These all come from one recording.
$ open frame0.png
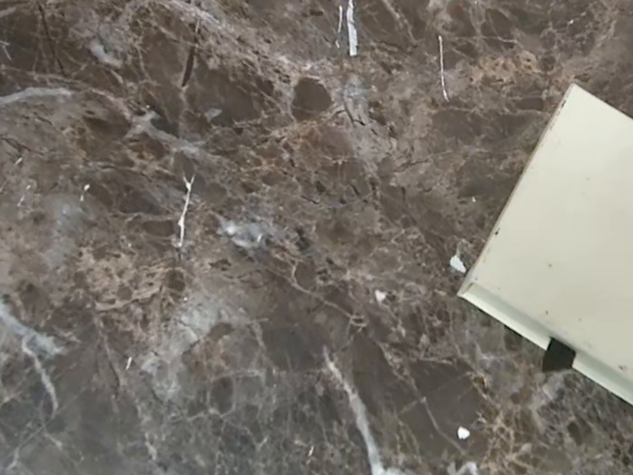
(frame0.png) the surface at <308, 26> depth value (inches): 10.2
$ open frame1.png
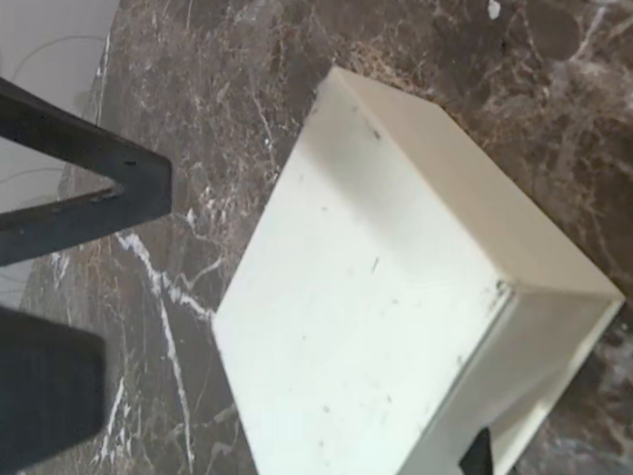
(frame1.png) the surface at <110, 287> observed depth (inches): 15.1
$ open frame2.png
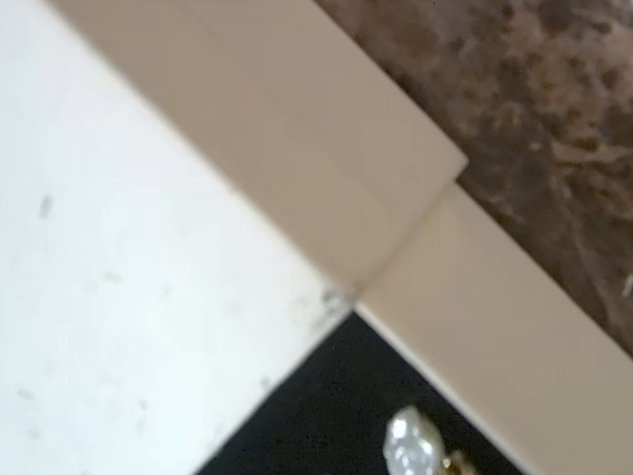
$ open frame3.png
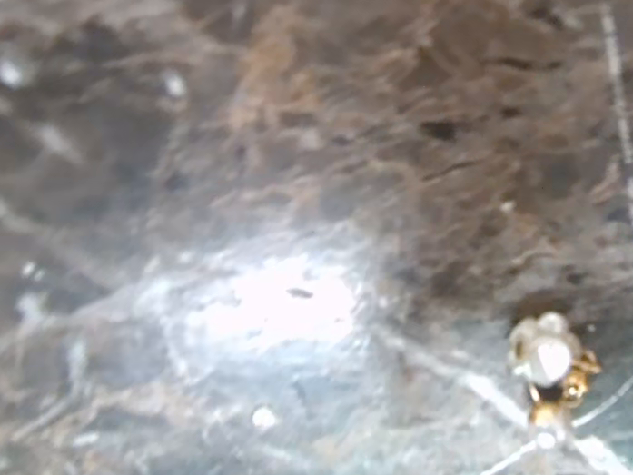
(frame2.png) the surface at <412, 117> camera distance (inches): 3.3
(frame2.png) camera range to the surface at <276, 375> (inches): 2.8
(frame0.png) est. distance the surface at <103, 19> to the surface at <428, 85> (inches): 5.2
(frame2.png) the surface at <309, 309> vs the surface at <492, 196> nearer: surface at <309, 309>
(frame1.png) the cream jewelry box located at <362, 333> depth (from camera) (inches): 5.0
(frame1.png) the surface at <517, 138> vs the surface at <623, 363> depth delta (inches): 1.2
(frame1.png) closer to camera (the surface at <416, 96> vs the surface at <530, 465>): surface at <530, 465>
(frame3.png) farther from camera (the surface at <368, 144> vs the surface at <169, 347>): surface at <169, 347>
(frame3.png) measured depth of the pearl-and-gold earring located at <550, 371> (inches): 3.7
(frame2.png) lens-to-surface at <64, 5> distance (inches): 2.7
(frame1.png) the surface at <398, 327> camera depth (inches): 4.7
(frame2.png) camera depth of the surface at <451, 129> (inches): 3.4
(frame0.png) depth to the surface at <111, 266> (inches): 9.8
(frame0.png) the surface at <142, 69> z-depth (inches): 10.3
